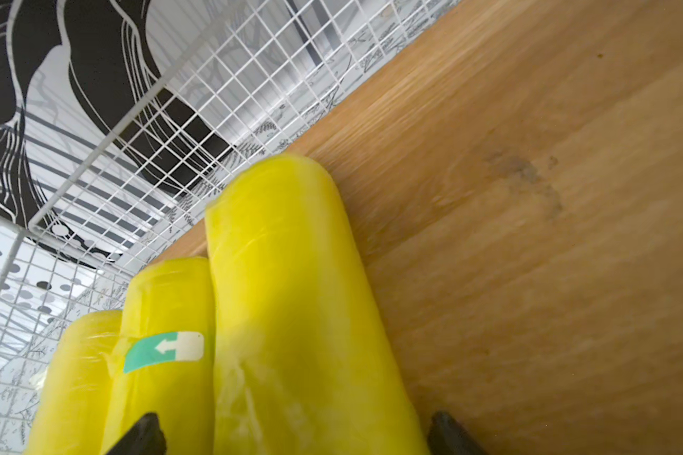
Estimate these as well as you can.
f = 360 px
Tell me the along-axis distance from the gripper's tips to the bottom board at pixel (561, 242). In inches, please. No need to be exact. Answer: Around 1 inch
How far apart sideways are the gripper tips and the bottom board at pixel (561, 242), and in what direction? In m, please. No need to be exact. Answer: Right: 0.07 meters
